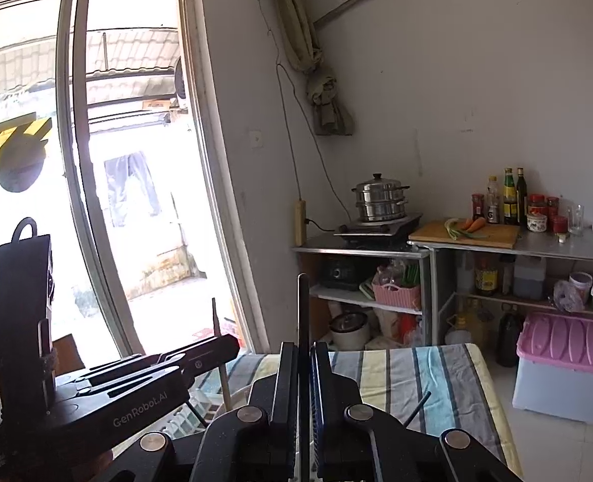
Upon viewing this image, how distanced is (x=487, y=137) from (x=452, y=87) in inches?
12.34

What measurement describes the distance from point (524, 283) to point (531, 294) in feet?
0.198

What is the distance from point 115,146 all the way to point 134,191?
21.22 inches

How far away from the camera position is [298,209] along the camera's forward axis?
1.621m

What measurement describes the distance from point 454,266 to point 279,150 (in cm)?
105.2

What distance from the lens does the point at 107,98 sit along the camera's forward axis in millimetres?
2409

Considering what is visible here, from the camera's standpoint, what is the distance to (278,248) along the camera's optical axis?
160.5 cm

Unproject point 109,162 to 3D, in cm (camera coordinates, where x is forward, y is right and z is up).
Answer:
(253.1, -176.9, 79.2)

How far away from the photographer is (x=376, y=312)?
170.3 cm

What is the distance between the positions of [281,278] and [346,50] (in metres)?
1.404

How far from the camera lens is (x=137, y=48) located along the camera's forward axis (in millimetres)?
2185

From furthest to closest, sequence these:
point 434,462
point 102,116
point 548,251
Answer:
1. point 102,116
2. point 548,251
3. point 434,462

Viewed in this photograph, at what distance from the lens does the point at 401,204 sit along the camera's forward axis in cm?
142.8

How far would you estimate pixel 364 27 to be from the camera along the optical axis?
1497 mm

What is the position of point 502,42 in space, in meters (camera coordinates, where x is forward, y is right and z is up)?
(1.029, 0.975, 0.998)

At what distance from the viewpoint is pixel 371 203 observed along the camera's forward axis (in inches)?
57.19

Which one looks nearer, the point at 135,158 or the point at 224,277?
the point at 224,277

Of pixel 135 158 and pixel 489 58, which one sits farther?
pixel 135 158

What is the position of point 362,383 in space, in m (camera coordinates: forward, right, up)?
(0.484, 0.113, -0.241)

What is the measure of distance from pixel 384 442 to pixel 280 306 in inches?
63.19

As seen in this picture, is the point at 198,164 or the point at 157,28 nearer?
the point at 198,164

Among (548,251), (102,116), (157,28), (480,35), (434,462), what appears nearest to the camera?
(434,462)

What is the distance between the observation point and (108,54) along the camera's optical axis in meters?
2.007
